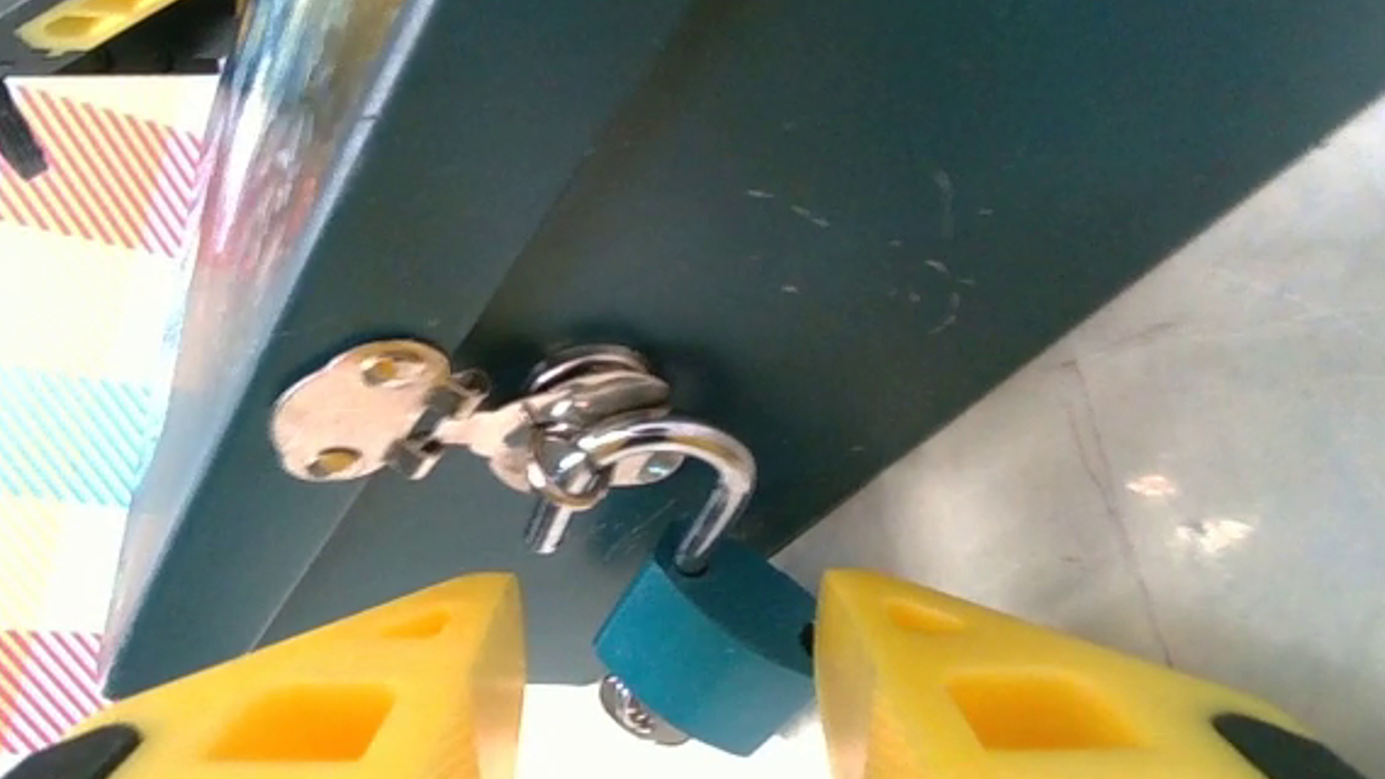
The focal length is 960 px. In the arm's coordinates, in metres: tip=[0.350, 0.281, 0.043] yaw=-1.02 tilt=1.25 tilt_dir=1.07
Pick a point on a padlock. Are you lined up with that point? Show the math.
Padlock: at (709, 646)
Where the gripper would land if lowered vertically: (770, 629)
Error right in the picture ~ -0.006 m
Error up in the picture ~ -0.001 m
Picture right, in the arm's axes = (cos(yaw), sin(yaw)) = (cos(-1.02), sin(-1.02)) = (0.523, -0.852)
Picture up, in the arm's axes = (-sin(yaw), cos(yaw)) = (0.852, 0.523)
Move = error right * picture right + error up * picture up = -0.006 * (0.523, -0.852) + (-0.001) * (0.852, 0.523) = (-0.004, 0.005) m
New position = tip + move = (0.350, 0.281) + (-0.004, 0.005) = (0.346, 0.286) m
Distance to move = sqrt((-0.004)**2 + 0.005**2) = 0.006 m
Lined up (within 0.02 m)? 0.006 < 0.02, so yes
